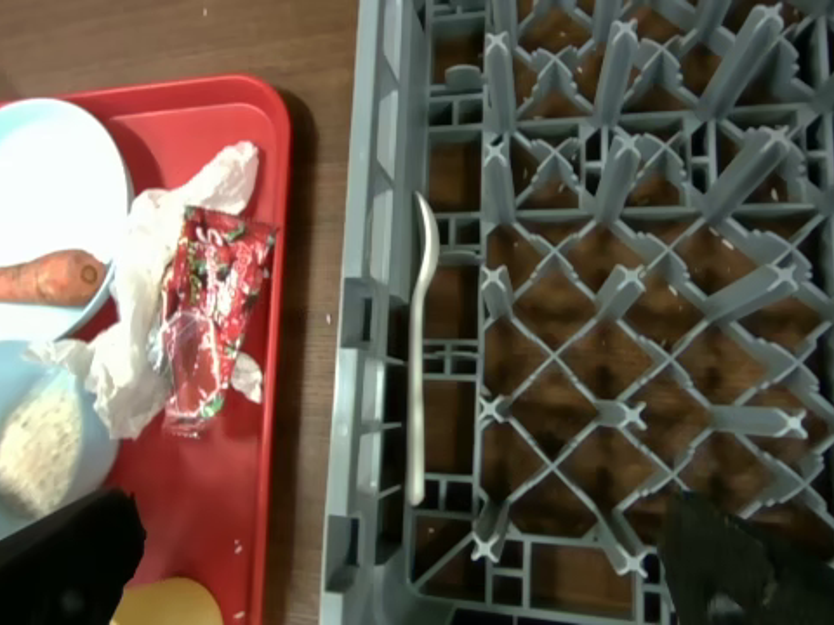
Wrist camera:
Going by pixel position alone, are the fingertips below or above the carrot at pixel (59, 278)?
below

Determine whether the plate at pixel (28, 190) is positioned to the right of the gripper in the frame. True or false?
false

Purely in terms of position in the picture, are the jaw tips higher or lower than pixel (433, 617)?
higher

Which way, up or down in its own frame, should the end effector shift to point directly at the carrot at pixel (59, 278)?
down

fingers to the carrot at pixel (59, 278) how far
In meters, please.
0.329 m

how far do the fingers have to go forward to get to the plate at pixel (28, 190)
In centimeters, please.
33.4 cm

